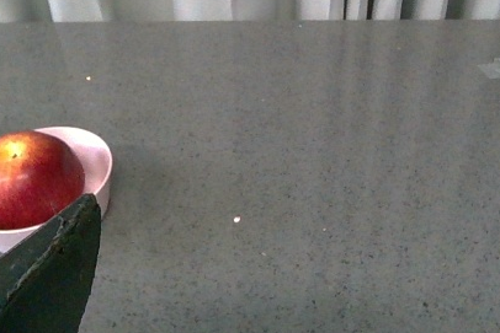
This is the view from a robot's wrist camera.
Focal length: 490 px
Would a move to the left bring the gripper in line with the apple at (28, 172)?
Yes

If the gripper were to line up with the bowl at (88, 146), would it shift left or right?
Left

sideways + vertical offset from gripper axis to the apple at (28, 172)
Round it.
Left by 0.18 m and down by 0.15 m

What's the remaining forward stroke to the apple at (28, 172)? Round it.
Around 0.20 m

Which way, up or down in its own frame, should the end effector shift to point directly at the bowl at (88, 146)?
Down

